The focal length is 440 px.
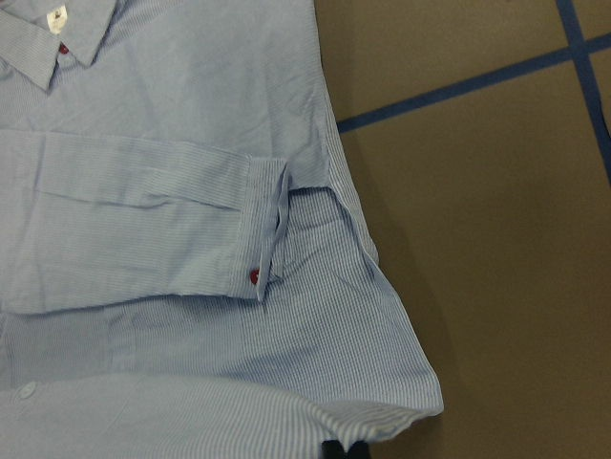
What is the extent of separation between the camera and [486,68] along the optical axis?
32.4cm

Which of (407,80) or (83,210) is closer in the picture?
(407,80)

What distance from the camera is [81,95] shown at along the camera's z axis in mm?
435

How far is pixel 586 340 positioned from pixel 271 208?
9.70 inches

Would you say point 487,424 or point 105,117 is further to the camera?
point 105,117

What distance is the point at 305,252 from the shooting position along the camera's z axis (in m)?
0.355

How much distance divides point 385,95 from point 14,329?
42.4cm

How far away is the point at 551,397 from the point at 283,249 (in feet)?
0.721

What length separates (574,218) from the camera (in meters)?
0.303

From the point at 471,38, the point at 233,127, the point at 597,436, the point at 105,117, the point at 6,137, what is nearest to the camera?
the point at 597,436

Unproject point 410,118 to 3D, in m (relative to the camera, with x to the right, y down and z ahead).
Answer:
(0.080, -0.085, 0.340)

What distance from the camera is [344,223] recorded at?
0.346 m

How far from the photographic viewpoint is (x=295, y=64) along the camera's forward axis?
0.356 m

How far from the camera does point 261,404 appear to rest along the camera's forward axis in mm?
228

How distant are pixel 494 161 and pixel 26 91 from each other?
1.510 ft

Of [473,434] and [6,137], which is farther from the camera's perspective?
[6,137]

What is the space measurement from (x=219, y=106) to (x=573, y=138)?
0.277 metres

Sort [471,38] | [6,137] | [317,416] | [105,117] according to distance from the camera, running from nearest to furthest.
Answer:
[317,416] → [471,38] → [105,117] → [6,137]

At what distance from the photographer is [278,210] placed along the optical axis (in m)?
0.364

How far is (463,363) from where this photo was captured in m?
0.320

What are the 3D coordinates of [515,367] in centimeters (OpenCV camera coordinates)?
(14.6, 9.8, 31.0)

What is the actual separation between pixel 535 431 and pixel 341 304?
159mm

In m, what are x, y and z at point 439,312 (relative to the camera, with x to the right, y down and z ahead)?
(0.098, 0.062, 0.327)
